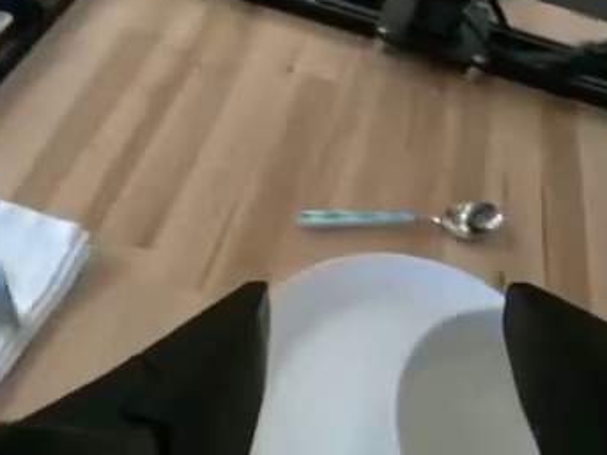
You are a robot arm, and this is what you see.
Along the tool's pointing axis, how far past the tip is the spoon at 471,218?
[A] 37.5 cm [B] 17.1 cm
[A] 37.5 cm
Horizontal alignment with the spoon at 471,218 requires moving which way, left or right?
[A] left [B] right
[B] right
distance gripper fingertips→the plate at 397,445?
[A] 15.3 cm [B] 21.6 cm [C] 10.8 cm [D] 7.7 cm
[B] 21.6 cm
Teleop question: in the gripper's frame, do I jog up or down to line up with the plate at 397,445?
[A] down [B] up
[A] down
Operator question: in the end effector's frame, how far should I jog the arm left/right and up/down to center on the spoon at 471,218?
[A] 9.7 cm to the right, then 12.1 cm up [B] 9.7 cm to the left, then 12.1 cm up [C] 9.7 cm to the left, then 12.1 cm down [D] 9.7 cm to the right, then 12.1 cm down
[D] 9.7 cm to the right, then 12.1 cm down
